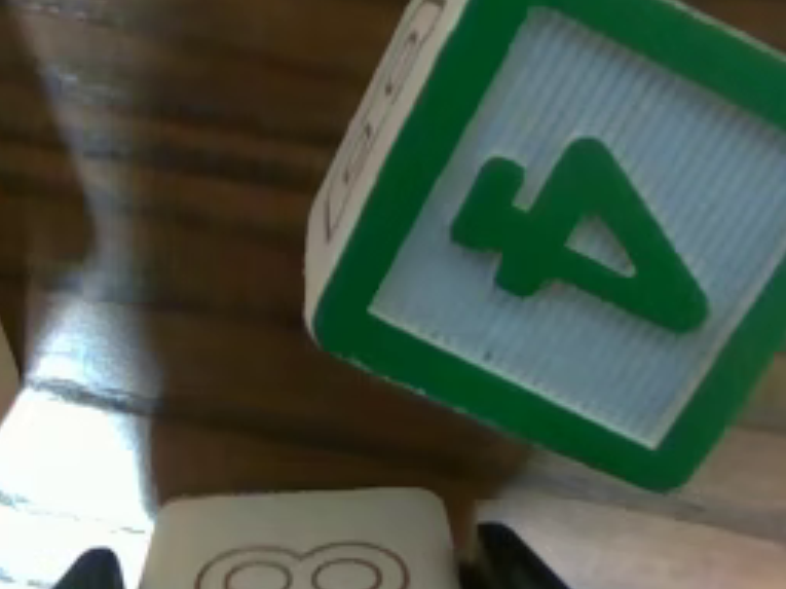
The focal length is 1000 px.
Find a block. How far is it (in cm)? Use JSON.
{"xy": [605, 183], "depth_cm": 6.5}
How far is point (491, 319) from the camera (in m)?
0.068
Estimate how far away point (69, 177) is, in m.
0.097
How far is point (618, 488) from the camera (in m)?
0.104
